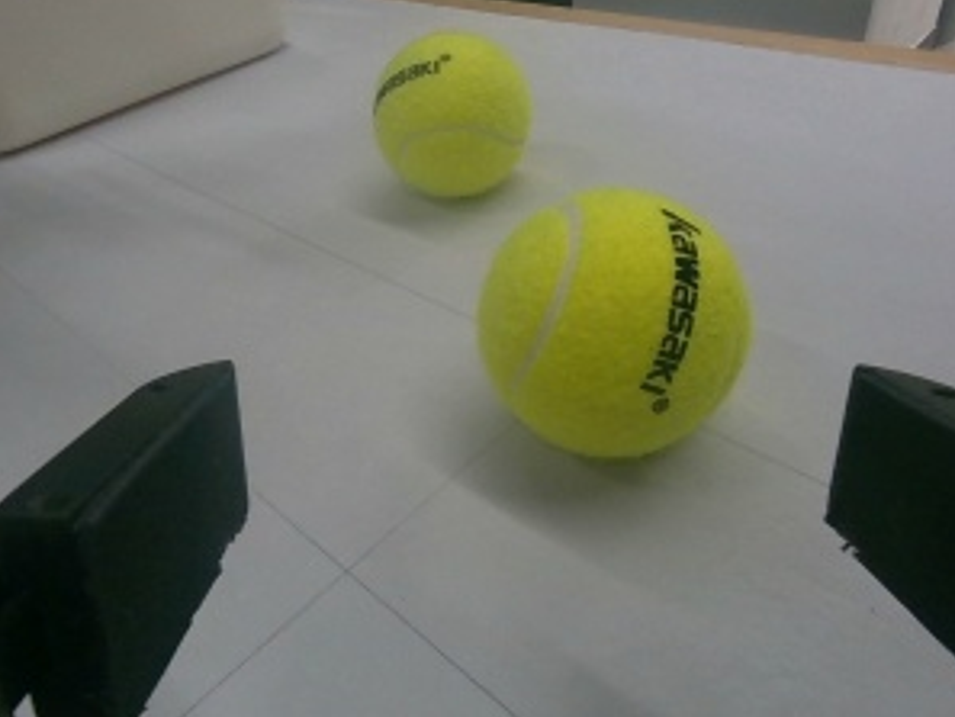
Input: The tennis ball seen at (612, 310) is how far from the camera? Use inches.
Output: 5.9 in.
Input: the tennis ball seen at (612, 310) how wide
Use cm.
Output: 6.2 cm.
